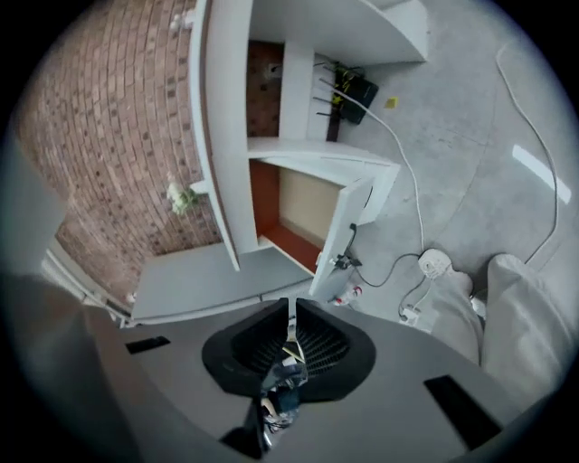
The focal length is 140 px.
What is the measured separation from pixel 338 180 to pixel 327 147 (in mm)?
320

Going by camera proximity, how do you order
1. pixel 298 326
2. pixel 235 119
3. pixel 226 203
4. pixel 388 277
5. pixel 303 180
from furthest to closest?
1. pixel 388 277
2. pixel 303 180
3. pixel 226 203
4. pixel 235 119
5. pixel 298 326

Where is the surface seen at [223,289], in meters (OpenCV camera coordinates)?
(-0.389, 0.318, 0.684)

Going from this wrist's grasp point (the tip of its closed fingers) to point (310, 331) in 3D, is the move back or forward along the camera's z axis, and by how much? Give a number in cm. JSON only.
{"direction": "back", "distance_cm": 2.7}

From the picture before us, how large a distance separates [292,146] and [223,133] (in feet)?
0.71

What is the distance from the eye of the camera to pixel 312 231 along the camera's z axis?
0.47 m

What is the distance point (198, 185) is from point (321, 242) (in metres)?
0.71

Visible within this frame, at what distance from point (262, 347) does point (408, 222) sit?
0.73 meters

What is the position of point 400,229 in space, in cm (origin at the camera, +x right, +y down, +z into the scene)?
(52.7, -2.0, 57.2)

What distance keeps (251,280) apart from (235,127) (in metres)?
0.74

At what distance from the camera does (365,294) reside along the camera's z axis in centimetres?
87.7

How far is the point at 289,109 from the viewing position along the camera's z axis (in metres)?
0.54

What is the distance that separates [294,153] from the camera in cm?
31.7

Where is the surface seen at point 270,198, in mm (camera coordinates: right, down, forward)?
(-81, -121, 461)

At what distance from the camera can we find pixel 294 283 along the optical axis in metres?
0.78

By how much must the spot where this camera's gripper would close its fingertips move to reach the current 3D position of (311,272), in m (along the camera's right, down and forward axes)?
(0.063, 0.069, 0.303)

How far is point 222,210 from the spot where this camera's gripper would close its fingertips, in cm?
26.4

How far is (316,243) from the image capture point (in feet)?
1.60

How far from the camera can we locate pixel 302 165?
0.875ft

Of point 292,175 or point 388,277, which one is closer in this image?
point 292,175

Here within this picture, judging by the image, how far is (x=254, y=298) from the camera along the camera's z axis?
671 millimetres

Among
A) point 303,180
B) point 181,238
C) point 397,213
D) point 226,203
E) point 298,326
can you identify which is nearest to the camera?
point 298,326

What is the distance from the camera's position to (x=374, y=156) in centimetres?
49.1

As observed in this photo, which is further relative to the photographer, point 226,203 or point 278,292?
point 278,292

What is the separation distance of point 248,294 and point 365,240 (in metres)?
0.77

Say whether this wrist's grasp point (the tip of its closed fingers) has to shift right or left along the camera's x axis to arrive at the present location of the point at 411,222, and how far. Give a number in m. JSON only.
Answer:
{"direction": "right", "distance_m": 0.549}
